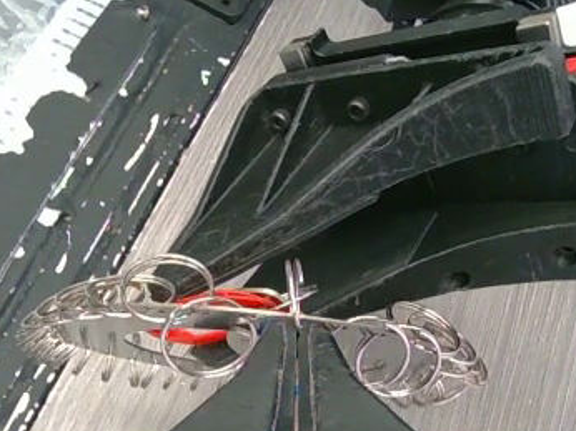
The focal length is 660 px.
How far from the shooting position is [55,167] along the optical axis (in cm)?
45.2

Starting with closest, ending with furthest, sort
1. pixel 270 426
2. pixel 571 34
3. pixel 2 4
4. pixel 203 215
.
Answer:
pixel 270 426
pixel 571 34
pixel 203 215
pixel 2 4

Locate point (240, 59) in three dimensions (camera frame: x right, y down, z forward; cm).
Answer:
(-3.6, -12.1, 51.9)

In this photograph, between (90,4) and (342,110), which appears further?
(90,4)

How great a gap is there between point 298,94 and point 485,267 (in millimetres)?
77

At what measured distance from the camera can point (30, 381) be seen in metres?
0.400

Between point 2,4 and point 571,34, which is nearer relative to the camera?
point 571,34

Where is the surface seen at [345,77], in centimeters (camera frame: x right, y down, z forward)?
(1.7, -4.0, 19.4)

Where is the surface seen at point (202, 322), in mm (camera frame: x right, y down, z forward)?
(-23, 29, 176)

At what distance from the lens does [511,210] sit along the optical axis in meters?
0.190

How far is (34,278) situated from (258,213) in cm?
28.5

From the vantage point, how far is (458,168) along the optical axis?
0.193 m

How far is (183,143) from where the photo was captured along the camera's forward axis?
1.578 feet

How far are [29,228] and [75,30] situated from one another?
0.514 feet

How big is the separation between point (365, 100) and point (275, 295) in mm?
63

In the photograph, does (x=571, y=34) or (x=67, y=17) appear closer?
(x=571, y=34)

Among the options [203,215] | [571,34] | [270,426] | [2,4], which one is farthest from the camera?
[2,4]

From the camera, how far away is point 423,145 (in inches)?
6.83

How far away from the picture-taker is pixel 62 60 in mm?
481

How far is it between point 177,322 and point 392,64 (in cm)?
9.3

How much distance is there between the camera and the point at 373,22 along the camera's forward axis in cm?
56.1

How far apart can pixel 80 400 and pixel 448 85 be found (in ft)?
1.066

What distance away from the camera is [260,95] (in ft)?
0.699
